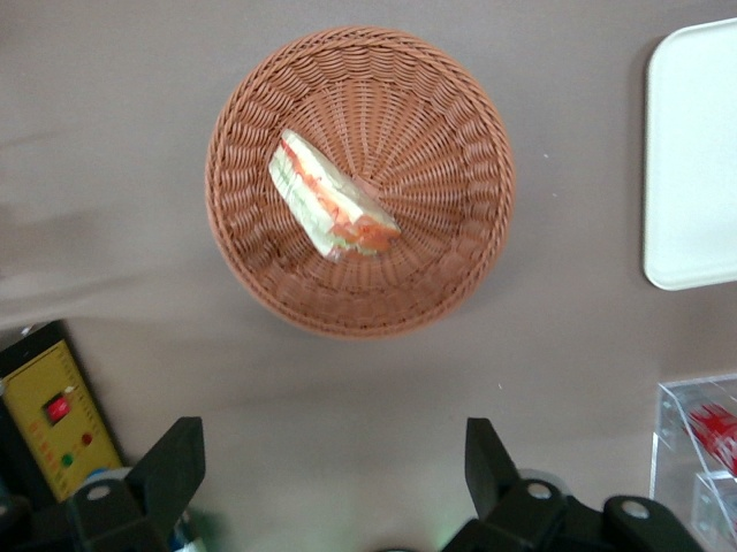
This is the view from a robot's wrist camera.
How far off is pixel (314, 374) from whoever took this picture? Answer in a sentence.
The distance between the lens and pixel (314, 374) is 21.5 inches.

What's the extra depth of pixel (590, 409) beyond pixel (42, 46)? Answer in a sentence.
From the camera, pixel (590, 409) is more distant than pixel (42, 46) by 5.0 inches.

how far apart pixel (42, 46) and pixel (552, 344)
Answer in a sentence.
The 3D distance between pixel (42, 46) and pixel (552, 344) comes to 24.6 inches.

